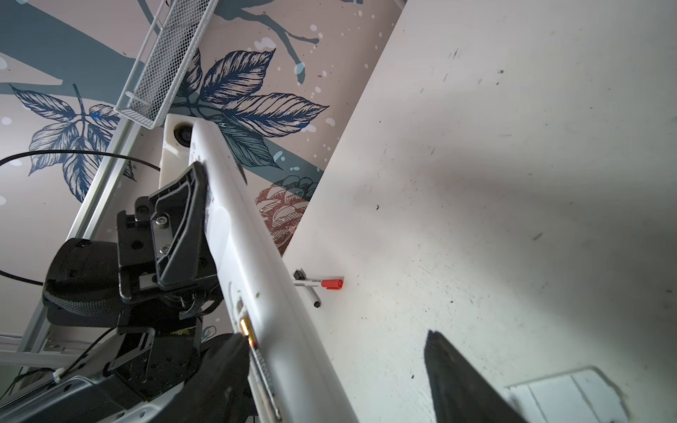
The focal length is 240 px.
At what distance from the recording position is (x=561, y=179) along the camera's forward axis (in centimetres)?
19.5

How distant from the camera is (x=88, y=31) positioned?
397 mm

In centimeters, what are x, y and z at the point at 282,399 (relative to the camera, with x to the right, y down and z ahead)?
(-1.8, 6.0, 7.9)

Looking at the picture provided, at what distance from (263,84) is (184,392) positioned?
0.57 m

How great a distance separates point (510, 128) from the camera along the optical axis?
0.803ft

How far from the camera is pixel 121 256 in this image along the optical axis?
0.550 feet

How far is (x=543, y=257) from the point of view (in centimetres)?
18.7

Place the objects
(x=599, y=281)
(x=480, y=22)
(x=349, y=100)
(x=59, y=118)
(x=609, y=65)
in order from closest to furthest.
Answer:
(x=599, y=281) < (x=609, y=65) < (x=480, y=22) < (x=59, y=118) < (x=349, y=100)

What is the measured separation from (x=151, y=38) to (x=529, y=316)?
65.3 cm

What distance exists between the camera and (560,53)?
0.760 feet

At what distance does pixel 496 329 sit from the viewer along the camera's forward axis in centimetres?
19.4

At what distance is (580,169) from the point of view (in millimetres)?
188

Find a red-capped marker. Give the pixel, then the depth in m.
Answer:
(324,283), 0.381 m

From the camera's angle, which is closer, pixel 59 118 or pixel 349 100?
pixel 59 118

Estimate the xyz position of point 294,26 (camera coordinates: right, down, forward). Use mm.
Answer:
(-94, -373, 520)

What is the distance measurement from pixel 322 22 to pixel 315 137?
0.24m

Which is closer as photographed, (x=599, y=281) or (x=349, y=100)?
(x=599, y=281)

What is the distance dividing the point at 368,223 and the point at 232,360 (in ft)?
0.99
